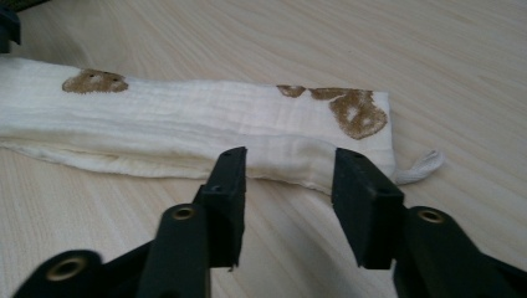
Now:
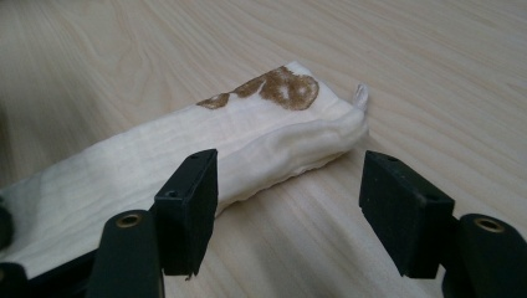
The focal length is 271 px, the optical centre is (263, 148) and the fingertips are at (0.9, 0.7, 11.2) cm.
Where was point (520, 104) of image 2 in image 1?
[489, 95]
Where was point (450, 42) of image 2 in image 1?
[427, 39]
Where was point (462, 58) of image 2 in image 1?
[437, 54]
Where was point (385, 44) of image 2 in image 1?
[366, 43]
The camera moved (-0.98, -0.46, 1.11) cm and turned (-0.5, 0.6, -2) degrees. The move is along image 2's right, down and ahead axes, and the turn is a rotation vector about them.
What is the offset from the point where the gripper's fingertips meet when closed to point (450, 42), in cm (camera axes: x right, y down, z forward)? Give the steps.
Same point in image 1: (427, 39)
Lens distortion: small
Corrected for the turn = (427, 39) rotated by (0.5, -0.6, 2) degrees = (427, 43)
Parallax in x = 427 - 450 = -23 px
Pixels from centre = 427 - 263 = 164 px
Depth = (focal length * move right - pixels from centre * move ahead) / parallax = (271 * (-0.98) - 164 * 1.11) / (-23) = (-265.58 - 182.04) / (-23) = -447.62 / (-23) = 19.5 cm
Right of the camera ~ 13.6 cm
Down from the camera ~ -7.7 cm
Offset = (right, down, depth) - fingertips = (13.6, -7.7, 19.5) - (0.9, 0.7, 11.2) = (12.7, -8.4, 8.3) cm
Between the fingers? no
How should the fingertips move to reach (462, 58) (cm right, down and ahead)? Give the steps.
Same point in image 1: (437, 54)
Lens distortion: small
Corrected for the turn = (437, 54) rotated by (0.5, -0.6, 2) degrees = (437, 58)
Parallax in x = 437 - 462 = -25 px
Pixels from centre = 437 - 263 = 174 px
Depth = (focal length * move right - pixels from centre * move ahead) / parallax = (271 * (-0.98) - 174 * 1.11) / (-25) = (-265.58 - 193.14) / (-25) = -458.72 / (-25) = 18.3 cm
Right of the camera ~ 13.6 cm
Down from the camera ~ -6.2 cm
Offset = (right, down, depth) - fingertips = (13.6, -6.2, 18.3) - (0.9, 0.7, 11.2) = (12.7, -6.9, 7.1) cm
Between the fingers? no
